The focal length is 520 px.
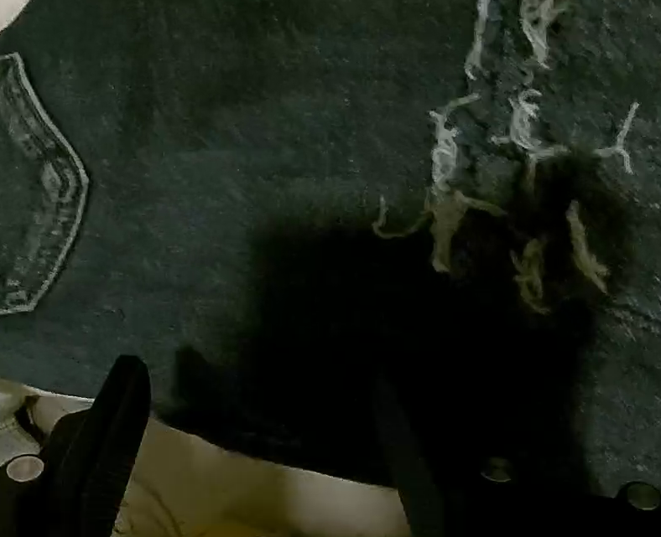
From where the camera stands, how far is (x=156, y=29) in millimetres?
124

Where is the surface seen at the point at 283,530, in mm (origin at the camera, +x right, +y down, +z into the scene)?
(-67, 445, 796)

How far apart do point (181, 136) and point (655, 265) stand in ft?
0.390

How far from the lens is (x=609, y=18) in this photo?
0.283ft

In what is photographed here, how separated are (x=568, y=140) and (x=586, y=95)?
0.010m

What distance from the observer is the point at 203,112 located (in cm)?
12.5

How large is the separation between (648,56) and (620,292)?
49 millimetres

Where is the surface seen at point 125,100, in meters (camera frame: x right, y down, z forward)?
(-0.057, -0.047, 0.131)

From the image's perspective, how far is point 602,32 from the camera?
0.088 meters

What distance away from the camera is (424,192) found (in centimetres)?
11.1

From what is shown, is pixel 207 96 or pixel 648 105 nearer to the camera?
pixel 648 105

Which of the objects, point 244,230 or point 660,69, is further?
point 244,230

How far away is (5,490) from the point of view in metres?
0.066

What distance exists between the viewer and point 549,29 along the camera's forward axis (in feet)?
0.303

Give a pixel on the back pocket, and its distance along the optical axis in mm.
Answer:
(10, 203), 152 mm

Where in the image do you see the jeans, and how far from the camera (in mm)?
(347,69), 110 mm

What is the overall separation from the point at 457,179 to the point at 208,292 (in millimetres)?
70

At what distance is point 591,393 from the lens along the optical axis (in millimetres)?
105
